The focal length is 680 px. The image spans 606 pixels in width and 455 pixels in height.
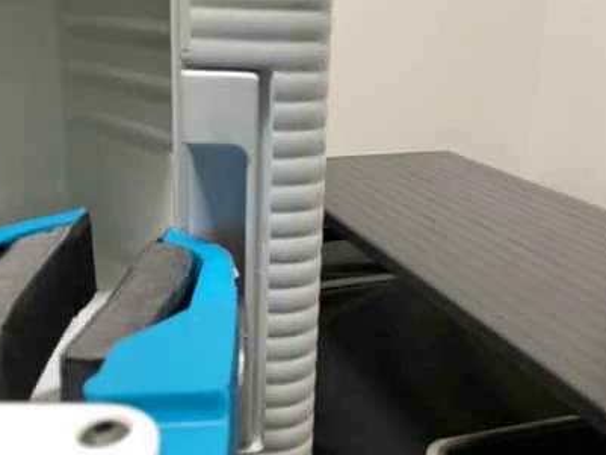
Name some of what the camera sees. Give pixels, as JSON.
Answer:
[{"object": "grooved dark board", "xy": [511, 268]}, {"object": "recessed handle", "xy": [221, 102]}]

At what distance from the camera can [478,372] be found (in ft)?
1.76

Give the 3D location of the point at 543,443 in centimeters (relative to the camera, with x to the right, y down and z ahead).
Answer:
(15.4, 13.8, 44.7)

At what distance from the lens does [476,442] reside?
1.459ft

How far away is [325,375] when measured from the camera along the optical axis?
20.73 inches

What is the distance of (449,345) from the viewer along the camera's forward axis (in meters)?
0.57

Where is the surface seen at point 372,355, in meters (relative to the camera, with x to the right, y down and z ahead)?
(0.056, 0.103, 0.554)

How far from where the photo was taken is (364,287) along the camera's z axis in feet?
2.17

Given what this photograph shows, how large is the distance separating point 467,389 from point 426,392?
0.03 meters

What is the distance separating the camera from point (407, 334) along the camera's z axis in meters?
0.59

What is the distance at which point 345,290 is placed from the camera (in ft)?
2.15

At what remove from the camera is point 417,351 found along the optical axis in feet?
1.85
